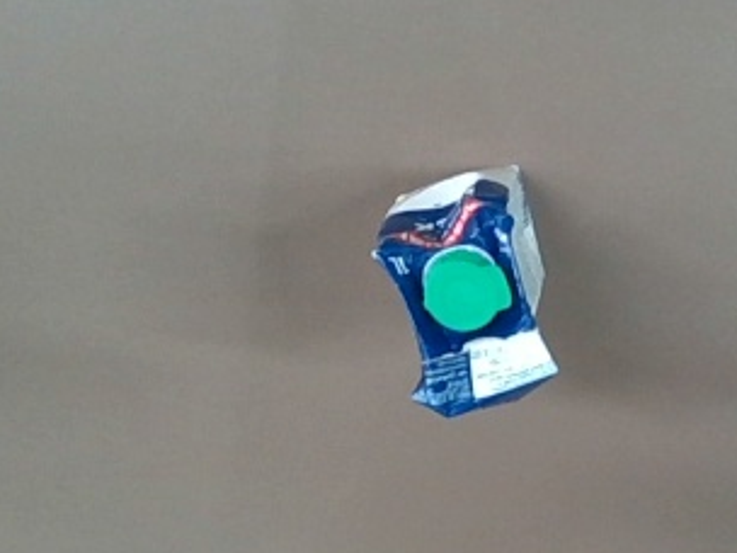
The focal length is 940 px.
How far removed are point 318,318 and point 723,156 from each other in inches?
10.30

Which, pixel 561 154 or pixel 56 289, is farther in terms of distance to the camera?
pixel 56 289

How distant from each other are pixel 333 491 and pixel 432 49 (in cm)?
28.3

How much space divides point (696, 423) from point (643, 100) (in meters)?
0.203

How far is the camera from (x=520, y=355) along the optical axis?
377 millimetres

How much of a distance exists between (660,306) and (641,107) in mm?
119

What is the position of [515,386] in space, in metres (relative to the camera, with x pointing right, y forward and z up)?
(0.060, 0.380, -0.045)

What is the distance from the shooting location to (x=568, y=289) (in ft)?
1.845

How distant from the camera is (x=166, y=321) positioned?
60.1cm

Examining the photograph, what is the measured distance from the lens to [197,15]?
558 mm

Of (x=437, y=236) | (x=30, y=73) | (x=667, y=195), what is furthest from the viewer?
(x=30, y=73)

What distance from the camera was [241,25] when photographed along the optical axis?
55.5 cm

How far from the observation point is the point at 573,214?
0.552 m

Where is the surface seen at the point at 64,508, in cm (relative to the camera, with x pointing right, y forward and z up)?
(-20.0, 63.9, -15.4)

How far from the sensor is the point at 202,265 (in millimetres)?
590

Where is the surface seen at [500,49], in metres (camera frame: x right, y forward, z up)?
(0.076, 0.538, 0.128)

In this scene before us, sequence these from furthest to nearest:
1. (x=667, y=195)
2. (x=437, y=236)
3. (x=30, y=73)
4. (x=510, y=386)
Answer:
(x=30, y=73), (x=667, y=195), (x=437, y=236), (x=510, y=386)

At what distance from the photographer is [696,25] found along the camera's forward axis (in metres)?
0.521

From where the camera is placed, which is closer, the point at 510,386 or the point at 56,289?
the point at 510,386

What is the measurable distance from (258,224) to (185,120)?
0.072m

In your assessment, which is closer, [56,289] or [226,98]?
[226,98]

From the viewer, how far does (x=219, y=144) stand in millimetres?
572

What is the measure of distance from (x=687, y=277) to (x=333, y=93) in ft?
0.775
